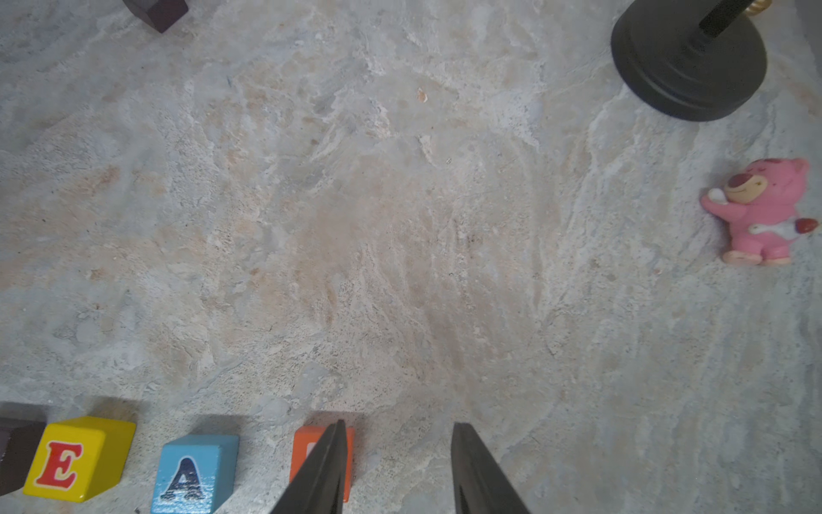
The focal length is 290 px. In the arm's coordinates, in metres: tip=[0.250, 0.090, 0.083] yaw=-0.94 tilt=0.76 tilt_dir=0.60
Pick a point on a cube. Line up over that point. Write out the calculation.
Cube: pixel (306, 436)
Going straight down, the gripper lands at: (396, 405)
Gap right in the image ~ -0.048 m
Gap up in the image ~ -0.013 m
Image right, in the arm's axes = (cos(yaw), sin(yaw)) = (cos(-0.94), sin(-0.94)) = (0.590, -0.808)
Image up, in the arm's axes = (-sin(yaw), cos(yaw)) = (0.808, 0.590)
Move = gap right * image right + gap up * image up = -0.048 * (0.590, -0.808) + (-0.013) * (0.808, 0.590) = (-0.039, 0.031) m
New position = tip + move = (0.250, 0.090) + (-0.039, 0.031) = (0.211, 0.121) m
Length of the move = sqrt((-0.039)**2 + 0.031**2) = 0.050 m
Lined up before moving (within 0.02 m)? 0.050 >= 0.02, so no
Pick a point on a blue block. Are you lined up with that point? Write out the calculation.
Blue block: pixel (198, 459)
Going straight down, the gripper lands at: (396, 405)
Gap right in the image ~ -0.098 m
Gap up in the image ~ -0.021 m
Image right, in the arm's axes = (cos(yaw), sin(yaw)) = (cos(-0.94), sin(-0.94)) = (0.590, -0.808)
Image up, in the arm's axes = (-sin(yaw), cos(yaw)) = (0.808, 0.590)
Move = gap right * image right + gap up * image up = -0.098 * (0.590, -0.808) + (-0.021) * (0.808, 0.590) = (-0.075, 0.067) m
New position = tip + move = (0.250, 0.090) + (-0.075, 0.067) = (0.175, 0.157) m
Length of the move = sqrt((-0.075)**2 + 0.067**2) = 0.101 m
Lined up (within 0.02 m)? 0.101 >= 0.02, so no
